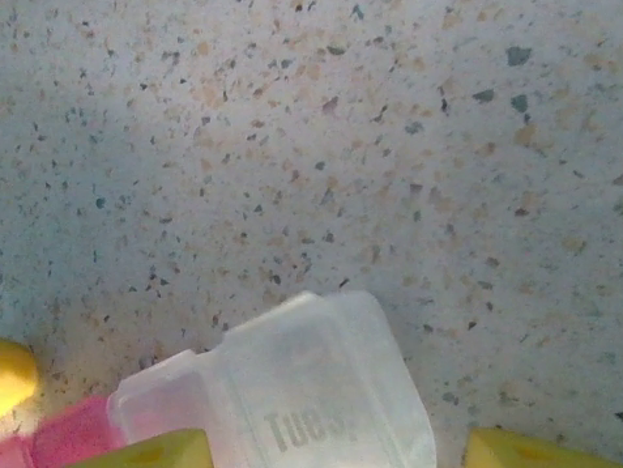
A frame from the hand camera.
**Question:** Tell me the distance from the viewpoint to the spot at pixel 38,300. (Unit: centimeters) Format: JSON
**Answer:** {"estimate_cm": 15.2}

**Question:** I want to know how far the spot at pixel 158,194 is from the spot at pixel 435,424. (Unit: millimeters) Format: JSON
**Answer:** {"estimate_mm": 87}

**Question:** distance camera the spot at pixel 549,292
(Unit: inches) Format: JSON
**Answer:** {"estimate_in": 3.5}

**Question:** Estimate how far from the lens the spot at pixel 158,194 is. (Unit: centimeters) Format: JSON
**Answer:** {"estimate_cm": 13.3}

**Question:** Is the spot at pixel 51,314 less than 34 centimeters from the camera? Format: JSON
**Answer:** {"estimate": true}

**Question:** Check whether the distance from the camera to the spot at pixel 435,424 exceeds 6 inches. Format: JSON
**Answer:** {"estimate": false}

